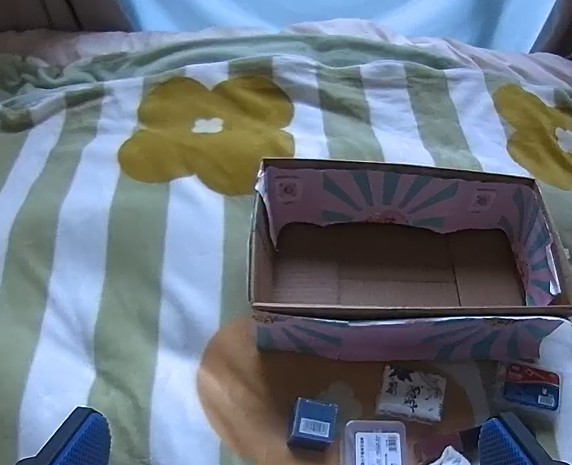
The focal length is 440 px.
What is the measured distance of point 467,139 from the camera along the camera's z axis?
0.665m

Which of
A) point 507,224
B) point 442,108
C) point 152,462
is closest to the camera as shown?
point 152,462

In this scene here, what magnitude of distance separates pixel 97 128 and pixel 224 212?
312 mm

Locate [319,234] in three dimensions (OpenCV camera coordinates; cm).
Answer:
(4.1, 0.2, 54.6)

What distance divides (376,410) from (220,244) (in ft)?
0.900

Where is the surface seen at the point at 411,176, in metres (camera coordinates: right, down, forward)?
(0.140, -0.066, 0.478)

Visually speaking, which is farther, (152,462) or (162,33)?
(162,33)

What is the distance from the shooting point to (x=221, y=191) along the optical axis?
0.598 m

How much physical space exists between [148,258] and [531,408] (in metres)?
0.479

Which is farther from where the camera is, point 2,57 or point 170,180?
point 2,57

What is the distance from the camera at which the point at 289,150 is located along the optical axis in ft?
2.070

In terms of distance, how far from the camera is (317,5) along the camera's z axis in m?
1.035

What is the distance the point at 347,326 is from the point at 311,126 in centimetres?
38.2

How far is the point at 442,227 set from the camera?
53.1cm

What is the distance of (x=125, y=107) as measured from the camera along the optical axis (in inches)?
28.28

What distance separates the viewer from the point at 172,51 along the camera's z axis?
81.5 centimetres

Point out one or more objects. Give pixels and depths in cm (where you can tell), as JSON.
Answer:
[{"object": "patterned tissue pack", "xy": [411, 394], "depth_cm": 41.2}, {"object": "floss-pick box", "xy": [531, 386], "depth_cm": 39.1}, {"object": "empty cardboard box", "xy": [553, 251]}, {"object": "dark blue cube", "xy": [313, 423], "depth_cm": 39.1}, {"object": "bedspread", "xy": [46, 295], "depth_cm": 49.3}]

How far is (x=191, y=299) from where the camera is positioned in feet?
1.640
